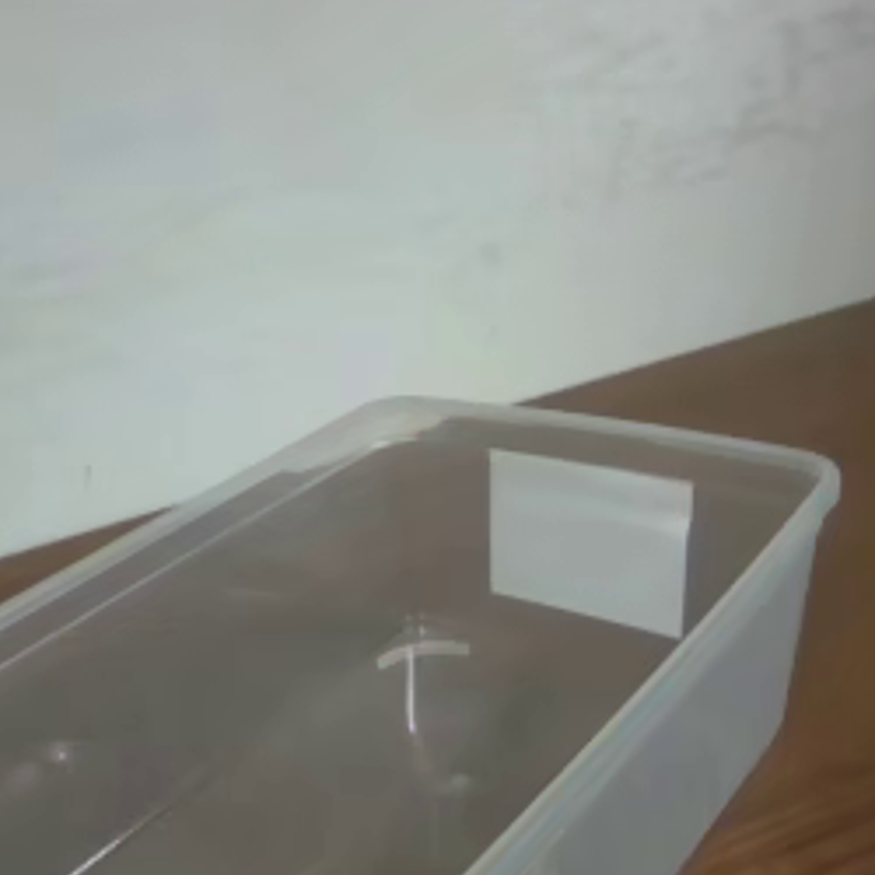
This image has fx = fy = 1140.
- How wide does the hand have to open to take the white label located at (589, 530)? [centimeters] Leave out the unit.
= 7.7
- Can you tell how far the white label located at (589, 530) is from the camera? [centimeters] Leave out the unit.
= 42.5
